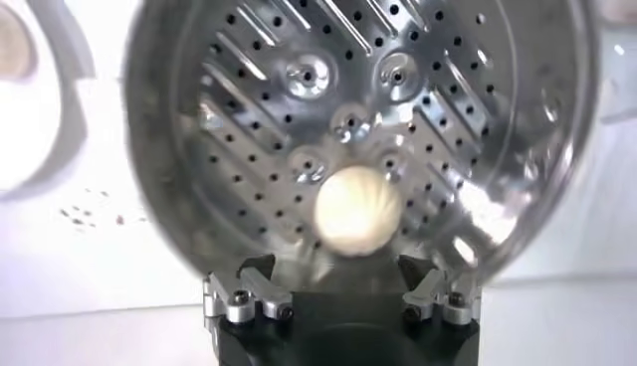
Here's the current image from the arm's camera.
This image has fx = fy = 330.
How much farther from the camera is the spot at (61, 329) than the spot at (119, 149)?
Depth difference is 8cm.
What is the depth value of the spot at (105, 89)?
39cm from the camera.
What depth does the camera see the spot at (77, 54) at?
Somewhere near 37cm.
Calculate the distance from the spot at (61, 329) to the spot at (22, 67).
I get 38cm.
